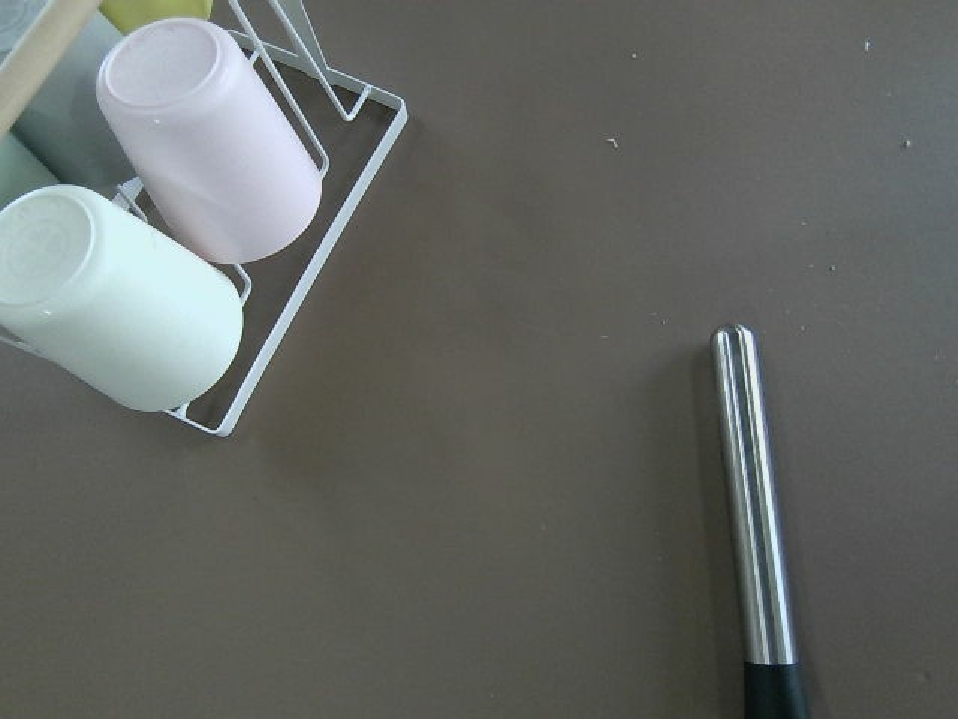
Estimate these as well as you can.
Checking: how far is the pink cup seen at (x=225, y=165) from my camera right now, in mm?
278mm
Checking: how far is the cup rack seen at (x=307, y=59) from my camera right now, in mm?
363mm
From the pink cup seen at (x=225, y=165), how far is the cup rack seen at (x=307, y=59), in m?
0.117m
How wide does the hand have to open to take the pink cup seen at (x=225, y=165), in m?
0.063m
